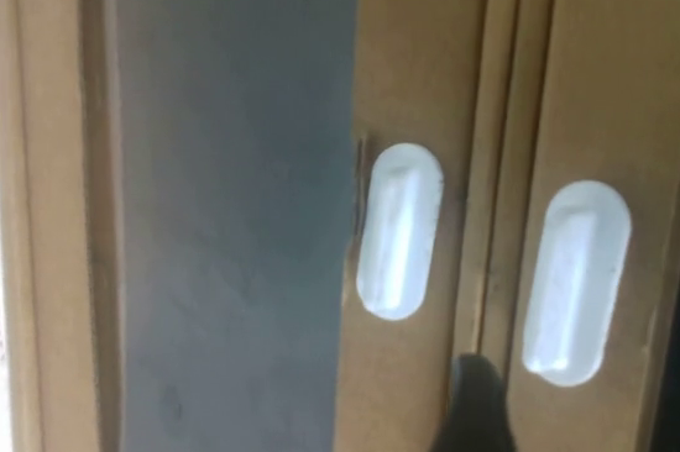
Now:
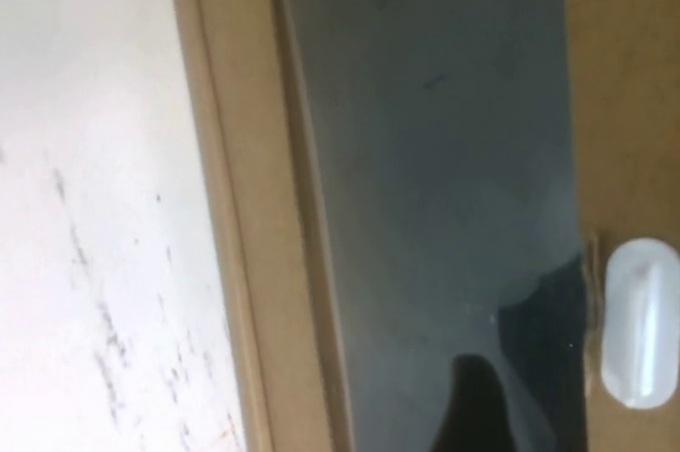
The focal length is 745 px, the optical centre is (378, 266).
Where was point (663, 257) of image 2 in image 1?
[423, 163]
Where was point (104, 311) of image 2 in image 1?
out of view
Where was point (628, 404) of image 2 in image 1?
[379, 315]
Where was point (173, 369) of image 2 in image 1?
out of view
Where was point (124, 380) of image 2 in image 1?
out of view
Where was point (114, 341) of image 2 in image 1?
out of view
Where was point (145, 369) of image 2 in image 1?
out of view
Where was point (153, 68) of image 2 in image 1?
out of view
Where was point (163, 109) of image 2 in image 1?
out of view
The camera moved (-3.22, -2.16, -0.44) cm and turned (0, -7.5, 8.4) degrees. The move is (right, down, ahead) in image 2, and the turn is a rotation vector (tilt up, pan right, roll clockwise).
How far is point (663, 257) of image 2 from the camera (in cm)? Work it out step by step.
In image 1: (423, 163)
Lens distortion: small
Corrected for the turn = (423, 163) rotated by (0, 7.5, -8.4) degrees = (506, 149)
Disparity in x = 506 - 663 = -157 px
Pixels from centre = 506 - 378 = 128 px
Depth = (focal length * move right - pixels from centre * move ahead) / disparity = (745 * (-3.22) - 128 * (-0.44)) / (-157) = (-2398.9 - (-56.32)) / (-157) = -2342.58 / (-157) = 14.9 cm
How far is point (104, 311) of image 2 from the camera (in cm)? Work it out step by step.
In image 1: out of view, so can't triangulate
Depth by eye ~ 18.3 cm
